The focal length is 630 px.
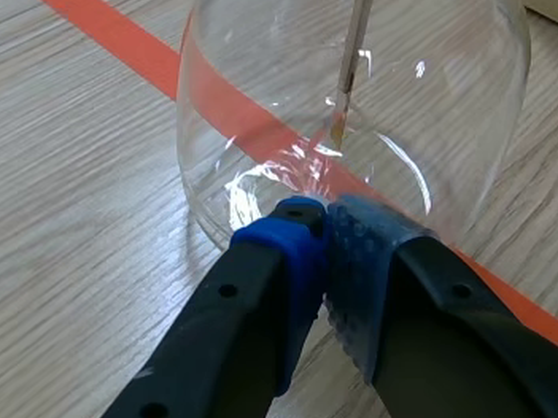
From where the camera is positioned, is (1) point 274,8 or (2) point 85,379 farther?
(2) point 85,379

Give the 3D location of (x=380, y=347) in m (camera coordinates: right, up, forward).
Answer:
(0.018, -0.024, 0.109)

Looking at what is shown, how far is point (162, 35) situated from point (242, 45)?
0.13 metres

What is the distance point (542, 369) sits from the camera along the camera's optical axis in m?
0.07

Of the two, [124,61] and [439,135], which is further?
[124,61]

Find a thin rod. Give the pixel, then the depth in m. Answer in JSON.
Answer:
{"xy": [360, 5], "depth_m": 0.128}

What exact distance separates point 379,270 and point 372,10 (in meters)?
0.06

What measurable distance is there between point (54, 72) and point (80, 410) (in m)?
0.14

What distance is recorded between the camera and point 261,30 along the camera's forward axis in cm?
13.7

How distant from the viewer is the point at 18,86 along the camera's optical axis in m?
0.24

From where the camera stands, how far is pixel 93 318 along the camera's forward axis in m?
0.18

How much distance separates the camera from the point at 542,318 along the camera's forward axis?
189 millimetres

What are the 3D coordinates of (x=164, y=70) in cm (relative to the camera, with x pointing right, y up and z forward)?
(-4.6, 5.5, 24.9)

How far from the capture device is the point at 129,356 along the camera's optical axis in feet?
0.57

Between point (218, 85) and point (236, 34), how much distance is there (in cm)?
1.3

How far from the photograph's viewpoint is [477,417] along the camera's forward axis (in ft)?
0.26

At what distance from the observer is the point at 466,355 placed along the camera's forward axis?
0.08 meters

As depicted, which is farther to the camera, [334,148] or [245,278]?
[334,148]
